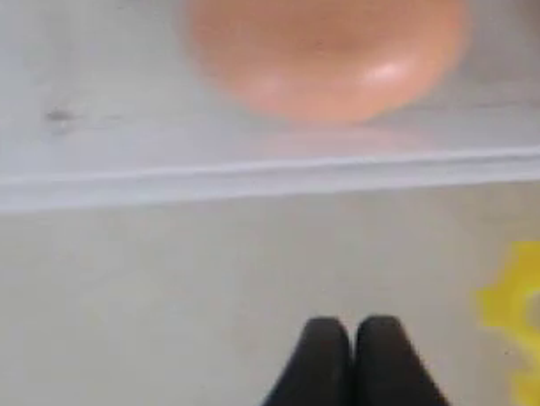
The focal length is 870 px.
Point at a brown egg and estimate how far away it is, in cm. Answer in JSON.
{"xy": [321, 23], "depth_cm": 17.2}
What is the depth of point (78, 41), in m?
0.206
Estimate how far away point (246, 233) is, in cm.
21.4
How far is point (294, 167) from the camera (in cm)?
21.1
